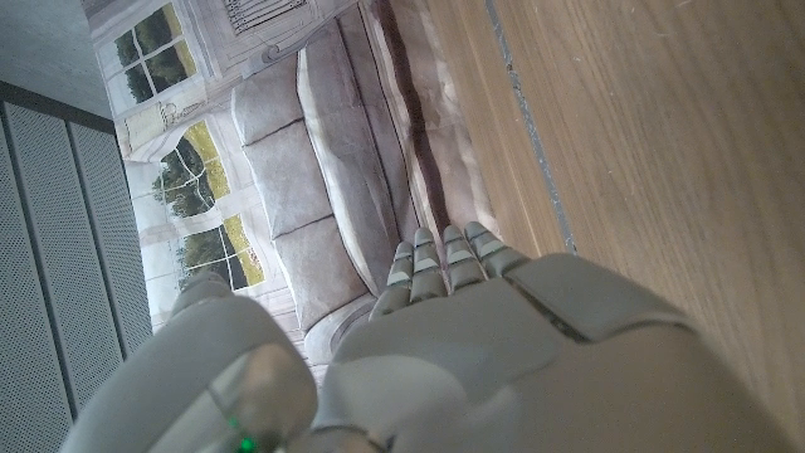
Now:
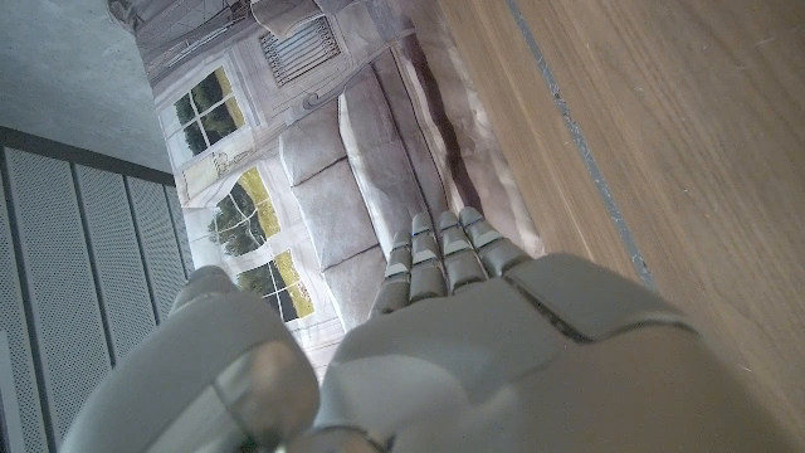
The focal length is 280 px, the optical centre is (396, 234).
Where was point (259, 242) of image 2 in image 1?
[209, 204]
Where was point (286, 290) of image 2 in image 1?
[236, 256]
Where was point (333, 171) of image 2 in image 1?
[289, 133]
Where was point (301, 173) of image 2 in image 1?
[253, 131]
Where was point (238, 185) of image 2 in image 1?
[184, 140]
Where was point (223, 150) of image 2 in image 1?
[171, 100]
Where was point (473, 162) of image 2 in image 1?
[437, 137]
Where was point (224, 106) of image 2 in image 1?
[173, 50]
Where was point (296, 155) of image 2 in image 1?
[249, 112]
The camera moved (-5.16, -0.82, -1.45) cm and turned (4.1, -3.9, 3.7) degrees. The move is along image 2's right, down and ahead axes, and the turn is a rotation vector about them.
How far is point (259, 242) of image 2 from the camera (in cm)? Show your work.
Same point in image 1: (209, 204)
Lens distortion: small
Corrected for the turn = (209, 204) rotated by (-4.1, 3.9, -3.7) degrees = (235, 236)
Disparity in x = 235 - 259 = -24 px
Pixels from centre = 235 - 396 = -161 px
Depth = (focal length * move right - pixels from centre * move ahead) / disparity = (280 * (-5.16) - (-161) * (-1.45)) / (-24) = (-1444.8 - 233.45) / (-24) = -1678.25 / (-24) = 69.9 cm
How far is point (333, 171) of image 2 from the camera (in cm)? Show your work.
Same point in image 1: (289, 133)
Lens distortion: small, but non-square pixels can throw off triangulation
Estimated depth ≈ 59.8 cm
